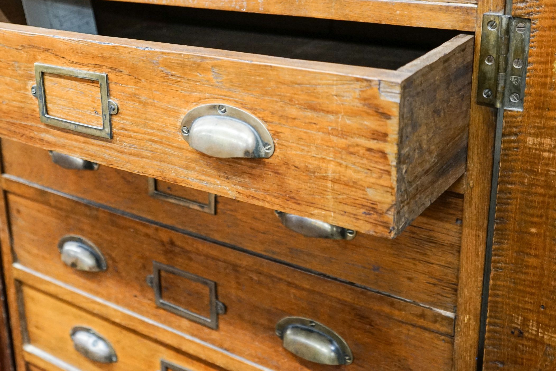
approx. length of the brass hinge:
3.2 in
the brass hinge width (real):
1.7 in
